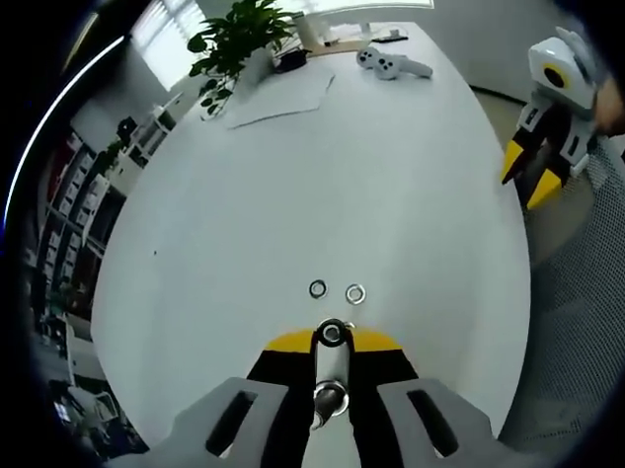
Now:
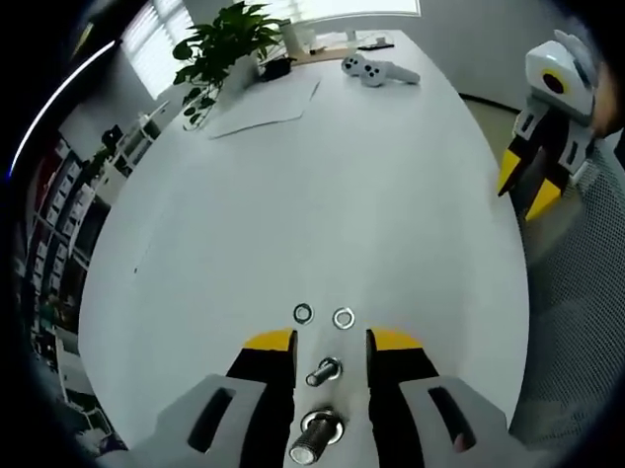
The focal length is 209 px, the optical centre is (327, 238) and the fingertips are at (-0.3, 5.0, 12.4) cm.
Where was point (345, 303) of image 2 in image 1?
[357, 281]
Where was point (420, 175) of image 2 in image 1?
[430, 164]
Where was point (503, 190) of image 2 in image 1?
[506, 178]
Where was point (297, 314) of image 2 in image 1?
[313, 289]
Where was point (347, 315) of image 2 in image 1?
[358, 291]
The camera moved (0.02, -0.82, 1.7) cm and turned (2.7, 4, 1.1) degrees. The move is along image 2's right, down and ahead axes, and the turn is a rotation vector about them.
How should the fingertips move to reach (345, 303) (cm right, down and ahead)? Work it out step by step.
Same point in image 1: (357, 281)
Lens distortion: too large to triangulate
Depth by eye ≈ 18.0 cm
Right of the camera ≈ 1.6 cm
Down from the camera ≈ 5.8 cm
From the fingertips = (right, down, depth) - fingertips = (1.6, 5.8, 18.0) - (-0.3, 5.0, 12.4) = (1.9, 0.8, 5.6) cm
If I closed now, would that point be between the fingertips? no
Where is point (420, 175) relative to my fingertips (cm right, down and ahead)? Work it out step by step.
Same point in image 1: (430, 164)
Lens distortion: too large to triangulate
Depth by eye ≈ 22.5 cm
Right of the camera ≈ 11.1 cm
Down from the camera ≈ -7.6 cm
From the fingertips = (right, down, depth) - fingertips = (11.1, -7.6, 22.5) - (-0.3, 5.0, 12.4) = (11.4, -12.6, 10.1) cm
If I closed now, would that point be between the fingertips? no
